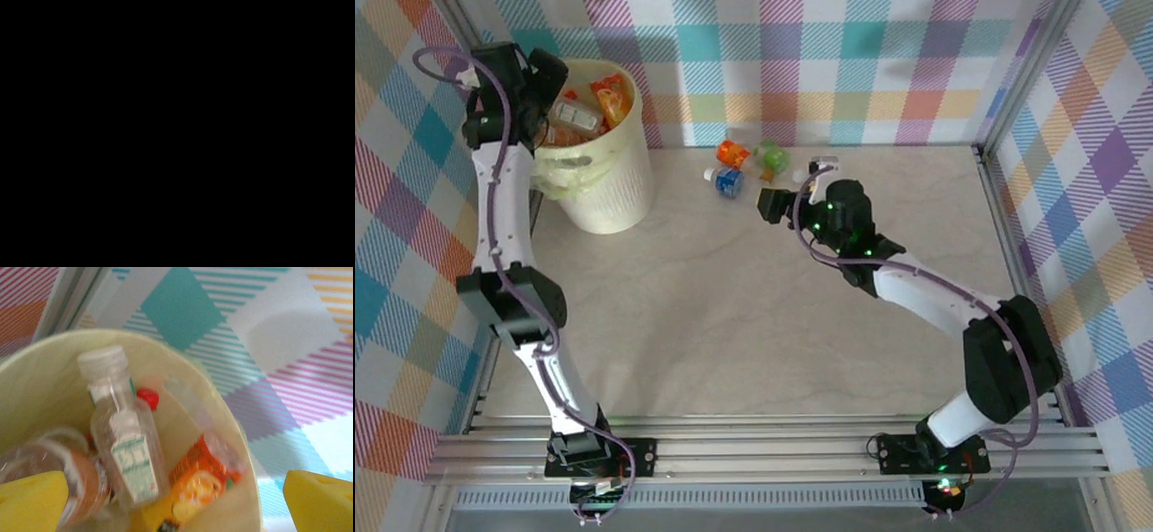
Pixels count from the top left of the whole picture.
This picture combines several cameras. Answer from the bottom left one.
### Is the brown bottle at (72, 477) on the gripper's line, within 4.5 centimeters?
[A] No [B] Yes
A

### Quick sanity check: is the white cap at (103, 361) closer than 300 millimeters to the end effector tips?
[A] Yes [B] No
A

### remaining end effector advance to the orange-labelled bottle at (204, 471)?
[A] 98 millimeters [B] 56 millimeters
A

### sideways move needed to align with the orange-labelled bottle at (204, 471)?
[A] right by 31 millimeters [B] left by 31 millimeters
A

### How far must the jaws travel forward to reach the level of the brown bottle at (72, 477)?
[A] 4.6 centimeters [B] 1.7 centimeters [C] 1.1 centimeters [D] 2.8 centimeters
A

